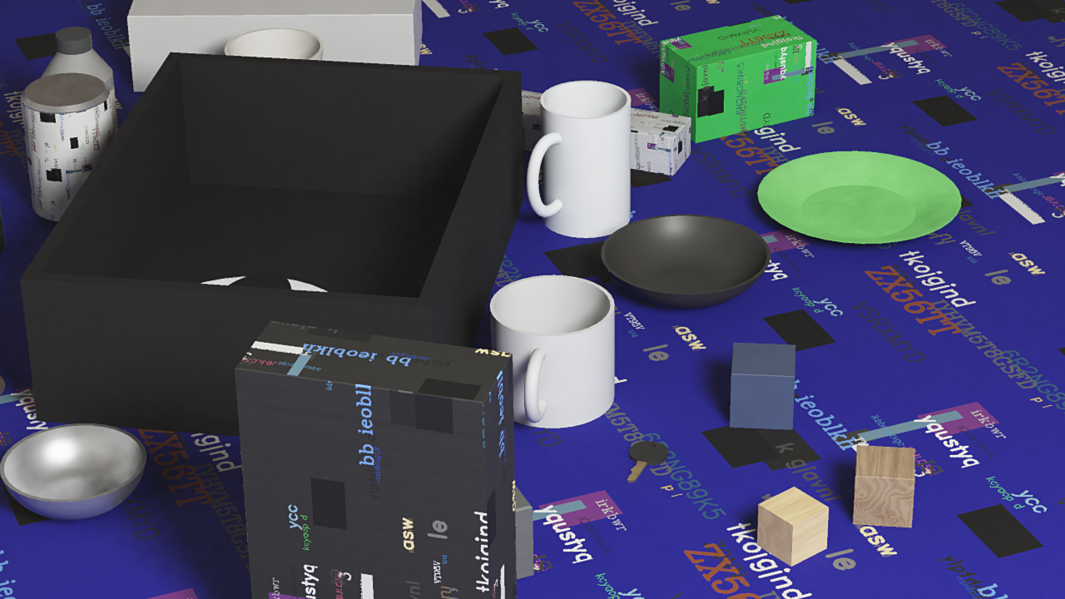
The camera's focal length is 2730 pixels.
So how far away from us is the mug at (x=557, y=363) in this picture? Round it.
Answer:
6 feet
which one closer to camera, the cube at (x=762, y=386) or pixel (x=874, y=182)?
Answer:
the cube at (x=762, y=386)
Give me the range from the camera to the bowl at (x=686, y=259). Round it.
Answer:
7 feet
